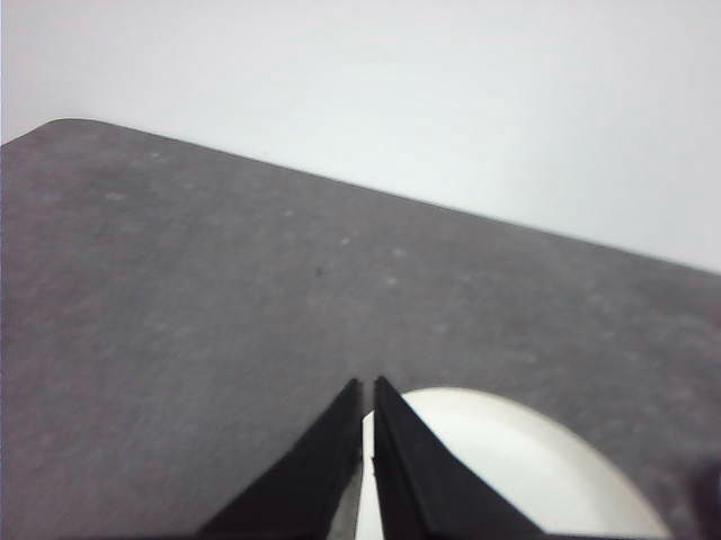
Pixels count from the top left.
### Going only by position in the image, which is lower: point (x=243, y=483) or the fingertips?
point (x=243, y=483)

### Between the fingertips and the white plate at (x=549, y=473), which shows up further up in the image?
the fingertips

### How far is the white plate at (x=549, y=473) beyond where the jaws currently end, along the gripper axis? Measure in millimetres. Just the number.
174

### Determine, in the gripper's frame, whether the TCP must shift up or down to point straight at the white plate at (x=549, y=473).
down

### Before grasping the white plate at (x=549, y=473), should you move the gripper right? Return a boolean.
true

